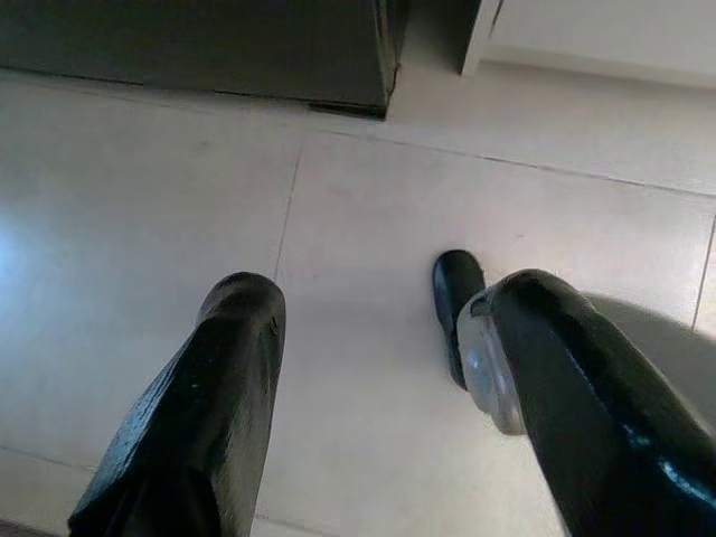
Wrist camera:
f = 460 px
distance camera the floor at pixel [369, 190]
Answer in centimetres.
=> 63.2
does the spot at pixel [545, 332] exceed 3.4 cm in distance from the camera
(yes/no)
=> yes
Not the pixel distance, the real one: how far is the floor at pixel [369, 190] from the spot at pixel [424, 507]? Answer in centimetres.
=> 44.4
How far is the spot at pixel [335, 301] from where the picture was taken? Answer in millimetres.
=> 642
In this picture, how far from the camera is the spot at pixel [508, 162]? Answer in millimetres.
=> 616
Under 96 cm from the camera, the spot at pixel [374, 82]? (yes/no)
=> yes
